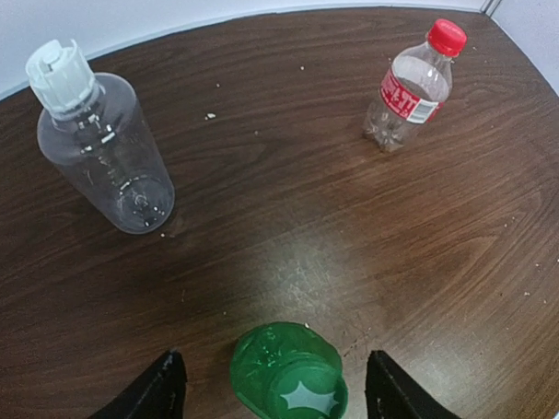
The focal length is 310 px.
Reading this image like a line of Arabic text, which would you reach first, the bulging green bottle seen at (308, 377) or the short bottle seen at (95, 137)? Answer: the bulging green bottle
If you traced a finger across the picture starting from its right side, would it hit the bulging green bottle seen at (308, 377) after the cap seen at (60, 74)? Answer: no
Turning the camera which way, right or left, would fail to move the short bottle seen at (95, 137) toward the centre of the frame? Answer: right
